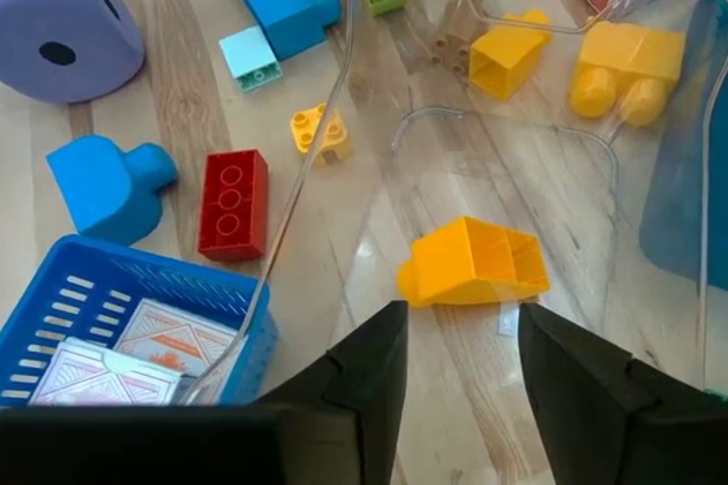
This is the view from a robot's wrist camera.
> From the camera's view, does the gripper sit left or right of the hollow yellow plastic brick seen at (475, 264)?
Left
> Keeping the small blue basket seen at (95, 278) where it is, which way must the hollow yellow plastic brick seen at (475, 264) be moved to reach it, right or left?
Left
